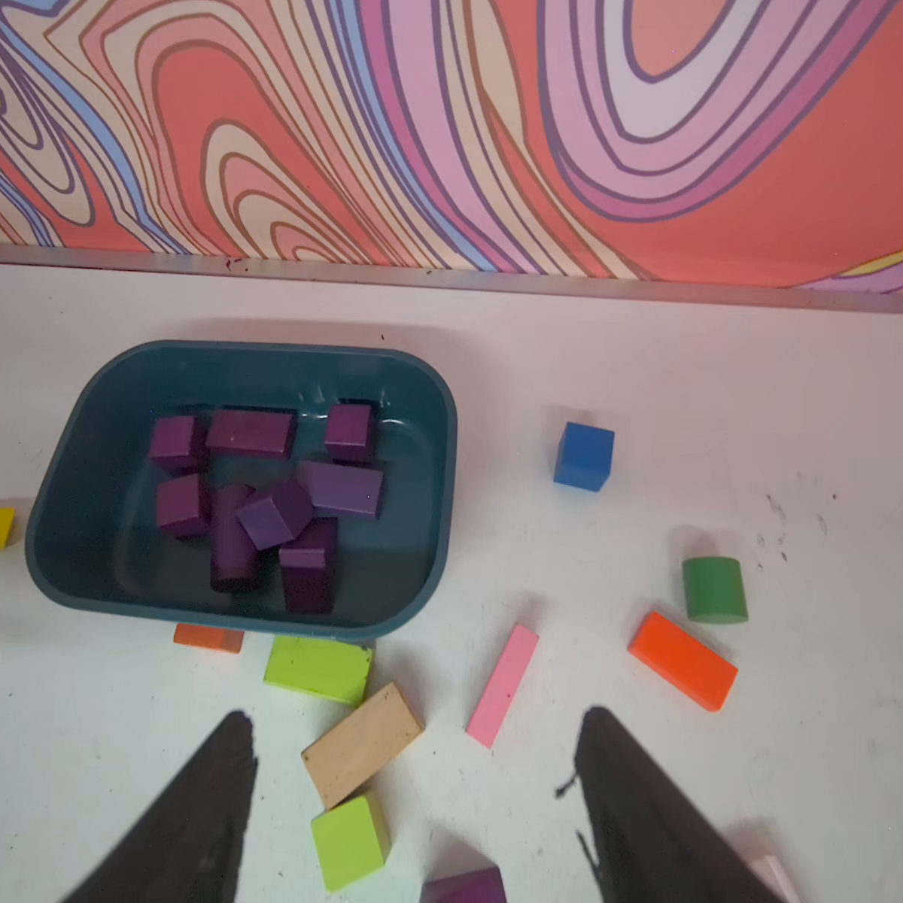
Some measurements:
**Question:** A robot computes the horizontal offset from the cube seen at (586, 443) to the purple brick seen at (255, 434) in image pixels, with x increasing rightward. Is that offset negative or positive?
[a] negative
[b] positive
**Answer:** [a] negative

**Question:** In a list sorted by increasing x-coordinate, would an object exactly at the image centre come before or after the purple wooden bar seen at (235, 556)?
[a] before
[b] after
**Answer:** [b] after

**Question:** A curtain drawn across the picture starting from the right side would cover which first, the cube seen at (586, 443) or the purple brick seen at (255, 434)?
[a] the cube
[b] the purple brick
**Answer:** [a] the cube

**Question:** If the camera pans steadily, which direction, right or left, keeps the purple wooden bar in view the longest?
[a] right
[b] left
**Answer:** [b] left

